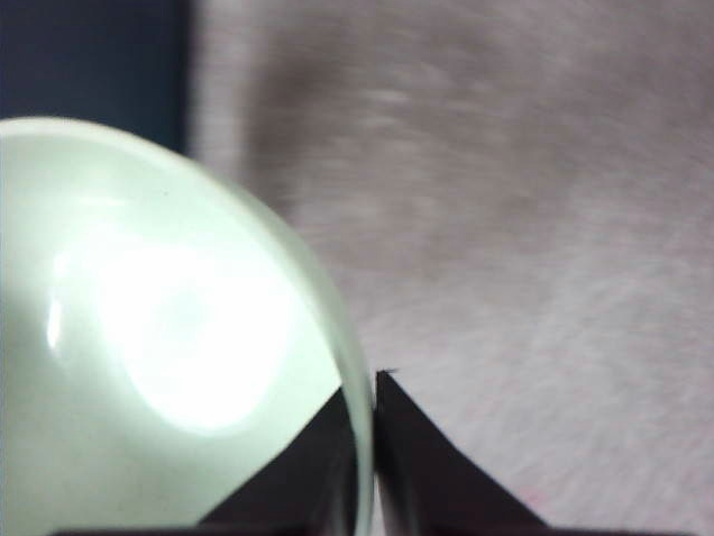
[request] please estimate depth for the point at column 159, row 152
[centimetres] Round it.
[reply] 10
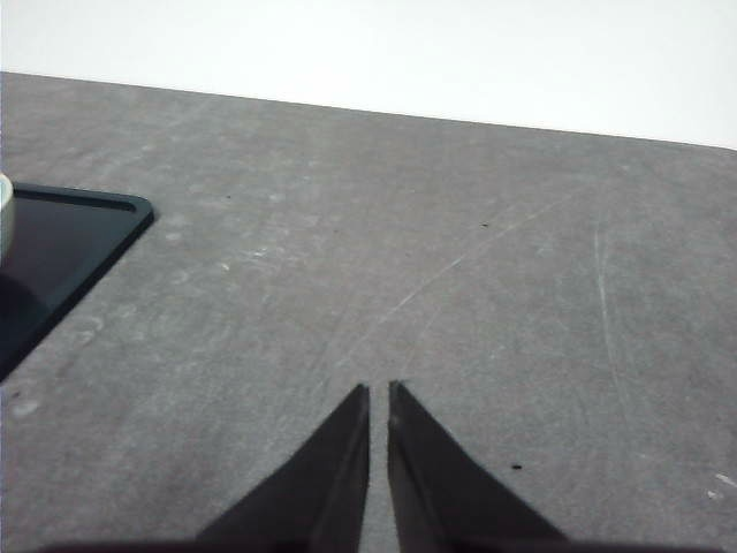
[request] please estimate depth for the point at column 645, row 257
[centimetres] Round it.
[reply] 43
